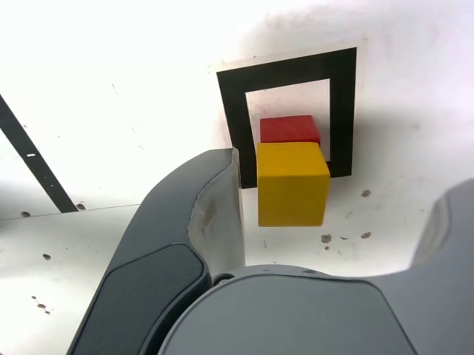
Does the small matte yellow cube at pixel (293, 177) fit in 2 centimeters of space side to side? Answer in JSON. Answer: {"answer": false}
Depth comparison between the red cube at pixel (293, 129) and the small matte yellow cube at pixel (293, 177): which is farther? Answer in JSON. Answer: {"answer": "red cube"}
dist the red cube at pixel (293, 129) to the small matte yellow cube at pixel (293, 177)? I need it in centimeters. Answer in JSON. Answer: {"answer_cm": 5.8}
